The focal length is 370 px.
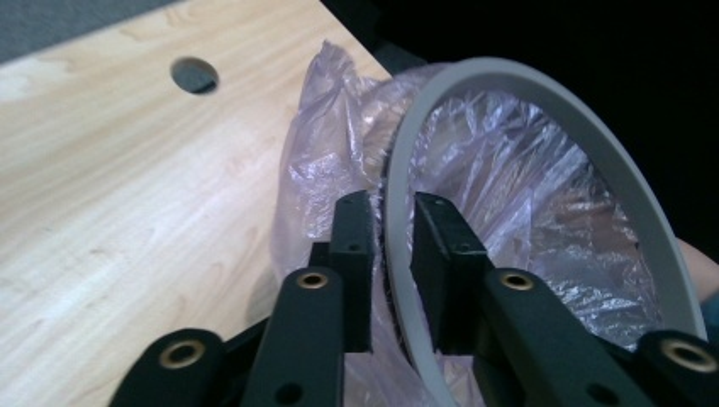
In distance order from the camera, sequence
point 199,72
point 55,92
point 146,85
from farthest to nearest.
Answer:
1. point 199,72
2. point 146,85
3. point 55,92

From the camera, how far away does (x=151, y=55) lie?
0.39 meters

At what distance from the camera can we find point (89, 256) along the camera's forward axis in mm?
294

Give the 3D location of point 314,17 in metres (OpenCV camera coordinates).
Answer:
(-0.065, -0.268, 0.528)

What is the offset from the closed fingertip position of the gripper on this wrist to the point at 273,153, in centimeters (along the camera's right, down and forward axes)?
(-10.5, -6.4, 29.9)

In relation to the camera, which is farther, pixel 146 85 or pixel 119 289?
pixel 146 85

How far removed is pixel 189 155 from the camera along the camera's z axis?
1.197ft

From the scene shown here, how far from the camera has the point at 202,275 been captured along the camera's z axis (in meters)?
0.33

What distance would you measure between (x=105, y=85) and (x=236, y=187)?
0.15 metres

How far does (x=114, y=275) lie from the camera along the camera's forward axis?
297mm

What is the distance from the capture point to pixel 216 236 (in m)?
0.35

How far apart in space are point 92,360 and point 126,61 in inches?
11.01

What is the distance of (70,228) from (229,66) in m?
0.24

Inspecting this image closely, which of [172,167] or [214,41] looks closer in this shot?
[172,167]

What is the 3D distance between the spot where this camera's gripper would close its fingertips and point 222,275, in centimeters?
26.9

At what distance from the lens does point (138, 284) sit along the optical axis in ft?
1.00

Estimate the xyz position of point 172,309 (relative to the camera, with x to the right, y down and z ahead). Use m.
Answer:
(-0.158, 0.089, 0.308)

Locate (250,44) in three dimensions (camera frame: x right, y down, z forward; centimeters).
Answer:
(-13.5, -19.6, 45.2)

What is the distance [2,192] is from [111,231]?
0.256ft

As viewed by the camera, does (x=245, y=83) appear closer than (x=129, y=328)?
No

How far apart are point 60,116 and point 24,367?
0.671 ft

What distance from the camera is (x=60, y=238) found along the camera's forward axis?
28.9 cm

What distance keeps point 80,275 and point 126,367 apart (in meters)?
0.08

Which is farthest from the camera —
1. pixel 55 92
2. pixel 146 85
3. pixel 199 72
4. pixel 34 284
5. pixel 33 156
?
pixel 199 72

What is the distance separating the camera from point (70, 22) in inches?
39.83

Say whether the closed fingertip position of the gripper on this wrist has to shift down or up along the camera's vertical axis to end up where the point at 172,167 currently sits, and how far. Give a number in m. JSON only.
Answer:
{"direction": "up", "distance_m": 0.043}
